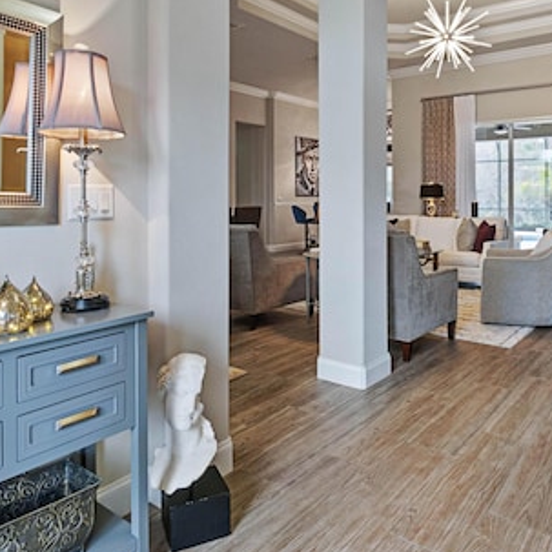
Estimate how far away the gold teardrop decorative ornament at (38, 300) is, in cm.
149.5
